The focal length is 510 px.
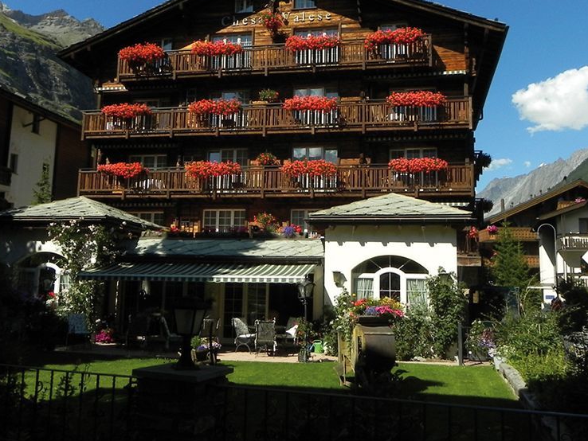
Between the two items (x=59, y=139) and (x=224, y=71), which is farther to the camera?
(x=59, y=139)

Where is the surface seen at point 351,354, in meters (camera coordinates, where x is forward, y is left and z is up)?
(10.84, -1.23, -2.84)

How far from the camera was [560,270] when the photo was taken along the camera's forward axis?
40.1 meters

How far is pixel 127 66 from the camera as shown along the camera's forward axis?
83.7ft

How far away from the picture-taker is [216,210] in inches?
949

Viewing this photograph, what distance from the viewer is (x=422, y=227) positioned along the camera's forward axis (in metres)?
15.3

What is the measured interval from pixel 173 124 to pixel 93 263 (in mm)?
9057

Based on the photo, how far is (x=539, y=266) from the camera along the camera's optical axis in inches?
1726

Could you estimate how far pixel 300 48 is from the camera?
23199mm

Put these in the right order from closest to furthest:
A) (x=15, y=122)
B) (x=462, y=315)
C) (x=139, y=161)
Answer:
(x=462, y=315)
(x=139, y=161)
(x=15, y=122)

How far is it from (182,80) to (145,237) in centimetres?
830

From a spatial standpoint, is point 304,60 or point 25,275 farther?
point 304,60

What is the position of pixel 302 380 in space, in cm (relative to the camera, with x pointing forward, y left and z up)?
(1092, -18, -340)

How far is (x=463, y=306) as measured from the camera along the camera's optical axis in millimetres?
14318

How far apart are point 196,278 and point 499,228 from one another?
3411cm

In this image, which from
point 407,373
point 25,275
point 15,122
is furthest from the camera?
point 15,122

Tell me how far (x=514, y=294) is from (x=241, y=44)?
17.2m

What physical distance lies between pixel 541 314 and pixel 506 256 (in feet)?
92.6

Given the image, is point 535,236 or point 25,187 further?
point 535,236

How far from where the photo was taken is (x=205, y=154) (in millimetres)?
24770

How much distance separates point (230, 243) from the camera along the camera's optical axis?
64.8ft

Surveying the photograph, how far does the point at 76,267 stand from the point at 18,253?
99.5 inches

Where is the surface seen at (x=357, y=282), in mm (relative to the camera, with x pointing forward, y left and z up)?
(15885, -1977, -1944)
